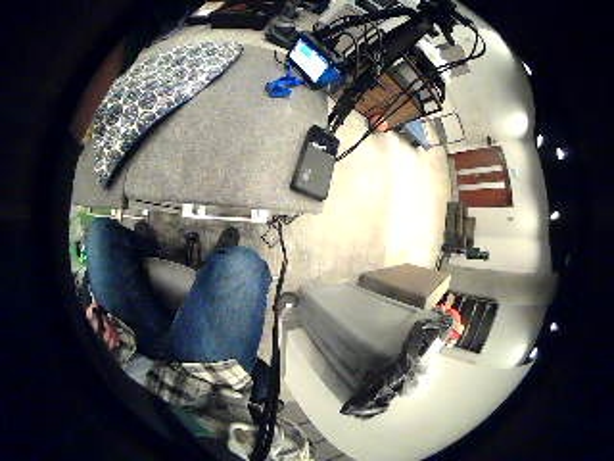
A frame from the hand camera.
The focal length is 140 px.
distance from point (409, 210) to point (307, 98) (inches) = 62
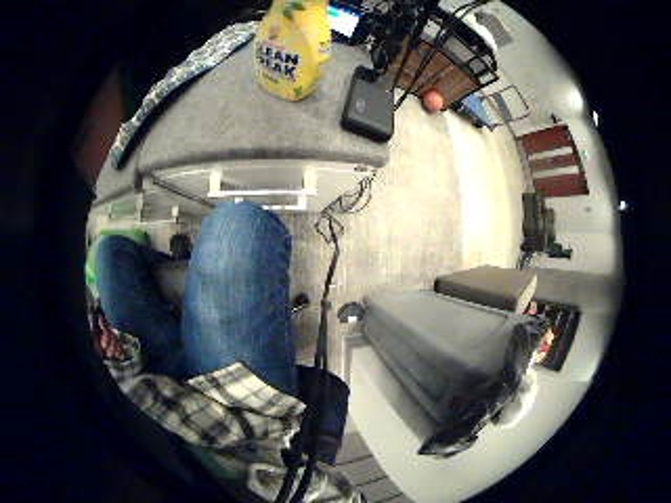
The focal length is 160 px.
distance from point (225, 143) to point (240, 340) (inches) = 9
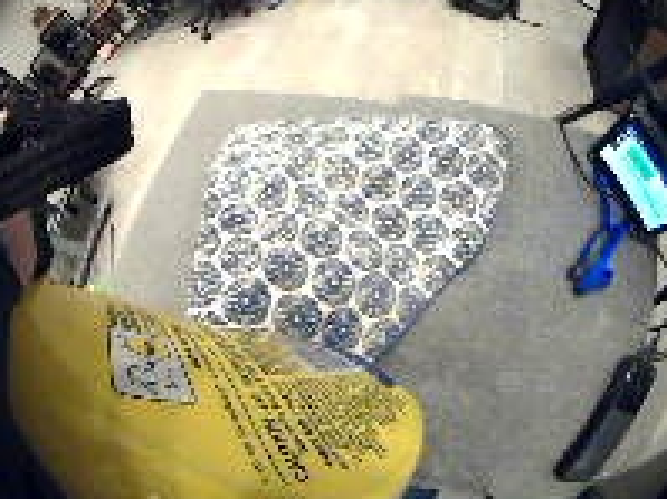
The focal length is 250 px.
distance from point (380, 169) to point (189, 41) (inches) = 95
